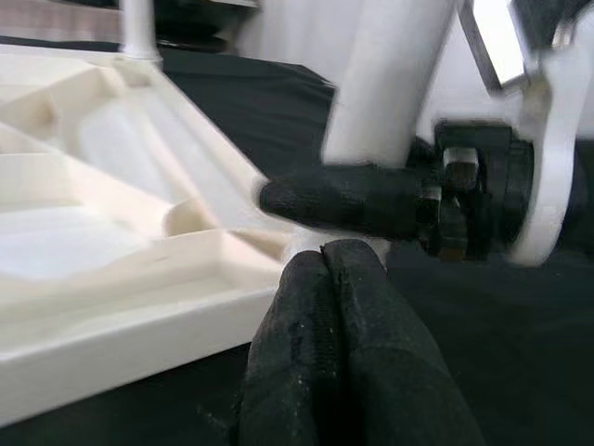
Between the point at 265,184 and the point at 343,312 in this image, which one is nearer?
the point at 343,312

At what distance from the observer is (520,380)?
20.3 cm

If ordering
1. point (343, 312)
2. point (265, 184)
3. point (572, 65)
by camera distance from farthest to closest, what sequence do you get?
point (265, 184) > point (572, 65) > point (343, 312)

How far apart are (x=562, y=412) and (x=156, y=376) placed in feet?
0.647

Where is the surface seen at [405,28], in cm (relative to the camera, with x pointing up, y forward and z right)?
(6.8, 13.0, 3.6)

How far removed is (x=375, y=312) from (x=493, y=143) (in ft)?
0.337

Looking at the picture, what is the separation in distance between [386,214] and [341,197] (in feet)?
0.061

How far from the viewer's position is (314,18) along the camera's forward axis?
841 millimetres

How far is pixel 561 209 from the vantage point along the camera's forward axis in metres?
0.123

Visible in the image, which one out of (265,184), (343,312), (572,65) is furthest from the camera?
(265,184)

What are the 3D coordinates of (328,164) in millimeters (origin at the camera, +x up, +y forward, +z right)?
(25, 157, 11)

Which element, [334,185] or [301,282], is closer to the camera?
[301,282]

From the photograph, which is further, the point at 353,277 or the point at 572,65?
the point at 572,65

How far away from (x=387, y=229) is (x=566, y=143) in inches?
2.56

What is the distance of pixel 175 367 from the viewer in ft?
0.532

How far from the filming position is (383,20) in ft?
0.436

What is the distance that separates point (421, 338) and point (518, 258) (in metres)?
0.095

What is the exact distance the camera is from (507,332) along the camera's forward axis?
0.232 meters

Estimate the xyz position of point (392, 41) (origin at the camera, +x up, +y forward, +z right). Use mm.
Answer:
(65, 133, 32)

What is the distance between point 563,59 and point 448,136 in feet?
0.135

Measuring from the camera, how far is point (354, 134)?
0.152 metres

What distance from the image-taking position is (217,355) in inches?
6.96

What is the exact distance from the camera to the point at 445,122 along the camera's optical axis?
0.489 ft
